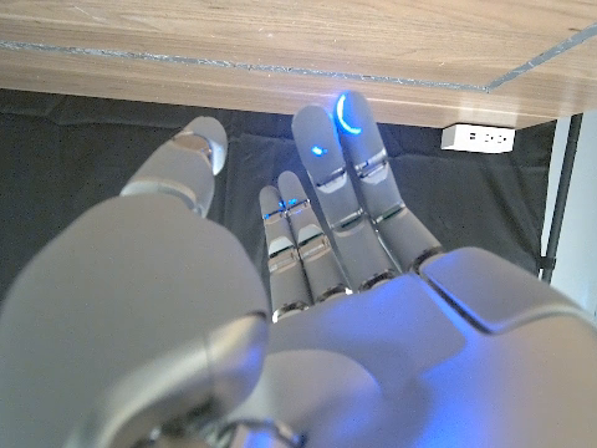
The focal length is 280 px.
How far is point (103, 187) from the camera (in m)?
0.648
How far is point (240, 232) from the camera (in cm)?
68.4
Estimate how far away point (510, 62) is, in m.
0.329
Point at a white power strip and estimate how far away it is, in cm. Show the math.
Pixel: (464, 137)
Edge pixels: (442, 135), (512, 142)
Apparent span = √((512 − 442)² + (142 − 135)²) = 70 px
Real span ≈ 15.3 cm
Depth = focal length × real span / apparent span = 280 × 15.3 / 70 = 61.2 cm
